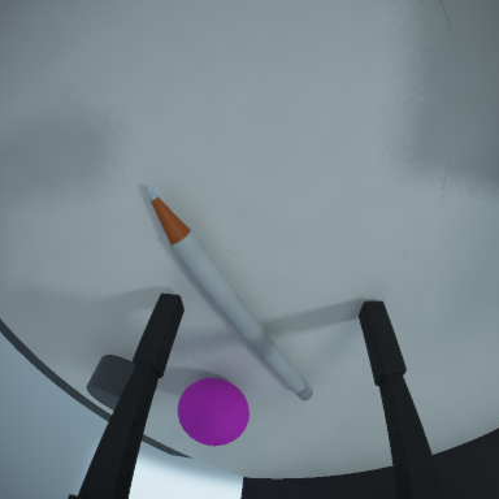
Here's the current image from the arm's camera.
The estimated depth of the ball from the camera is 0.115 metres.
The horizontal offset in the image from the tool tip to the spot at pixel <192, 112> is 0.024 metres left.
To center on the ball, the arm must translate left.
The separation between the fingertips and the cylinder measures 0.123 metres.
To be level with the spot at pixel <143, 218>, the gripper must still advance 0.007 metres.
